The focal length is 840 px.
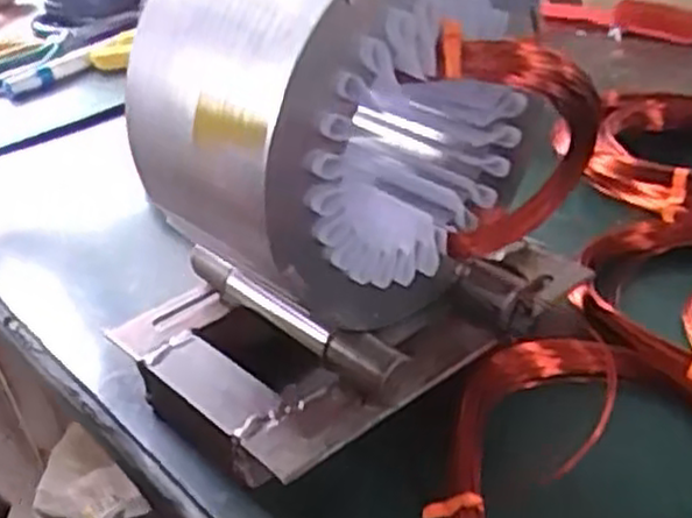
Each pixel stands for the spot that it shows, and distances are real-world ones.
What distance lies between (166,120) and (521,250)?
7.81 inches

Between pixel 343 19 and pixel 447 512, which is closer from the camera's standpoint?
pixel 343 19

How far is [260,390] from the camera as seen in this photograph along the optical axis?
0.358 metres

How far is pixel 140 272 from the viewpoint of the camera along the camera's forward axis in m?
0.506

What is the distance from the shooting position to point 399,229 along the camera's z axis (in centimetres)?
34.5

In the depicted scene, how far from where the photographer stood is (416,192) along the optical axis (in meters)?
0.368

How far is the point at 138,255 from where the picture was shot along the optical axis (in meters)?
0.524

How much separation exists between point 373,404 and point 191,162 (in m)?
0.121

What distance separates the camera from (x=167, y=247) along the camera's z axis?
0.541m

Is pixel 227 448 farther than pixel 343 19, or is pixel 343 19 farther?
pixel 227 448

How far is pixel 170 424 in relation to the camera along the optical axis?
1.235 ft

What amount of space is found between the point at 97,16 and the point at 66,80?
14.0 cm

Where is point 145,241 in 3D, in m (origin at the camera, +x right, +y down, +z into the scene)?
(-0.129, -0.011, 0.542)

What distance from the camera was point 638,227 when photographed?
484 mm

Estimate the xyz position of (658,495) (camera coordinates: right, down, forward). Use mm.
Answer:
(125, 94, 331)

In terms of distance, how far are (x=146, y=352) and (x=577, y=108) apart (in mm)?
213

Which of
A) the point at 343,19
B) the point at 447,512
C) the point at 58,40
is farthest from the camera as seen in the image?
the point at 58,40

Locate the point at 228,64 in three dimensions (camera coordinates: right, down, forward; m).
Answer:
(-0.043, -0.070, 0.315)

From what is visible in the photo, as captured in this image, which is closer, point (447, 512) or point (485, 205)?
point (447, 512)

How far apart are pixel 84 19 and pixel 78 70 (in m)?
0.102

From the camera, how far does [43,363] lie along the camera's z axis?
0.440 meters

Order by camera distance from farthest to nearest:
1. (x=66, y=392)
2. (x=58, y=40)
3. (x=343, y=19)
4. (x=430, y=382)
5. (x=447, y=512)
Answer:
(x=58, y=40) → (x=66, y=392) → (x=430, y=382) → (x=447, y=512) → (x=343, y=19)

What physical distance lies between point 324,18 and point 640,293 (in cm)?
27.2
